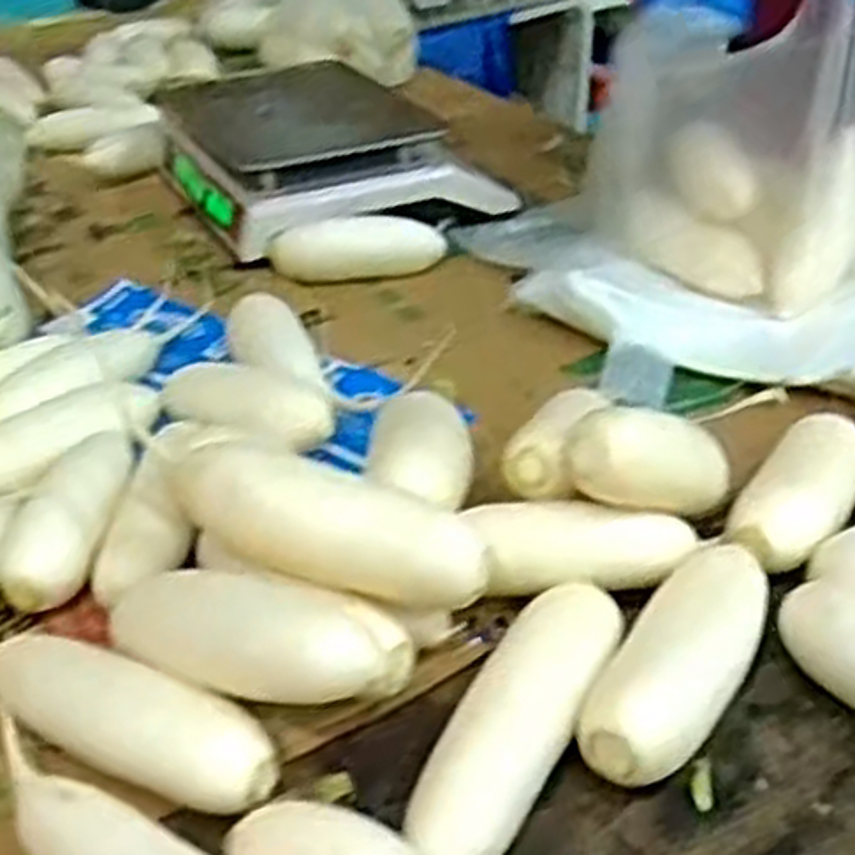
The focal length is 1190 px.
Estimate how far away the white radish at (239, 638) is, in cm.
64.4
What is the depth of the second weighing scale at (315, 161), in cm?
131.0
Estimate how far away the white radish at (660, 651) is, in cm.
67.4
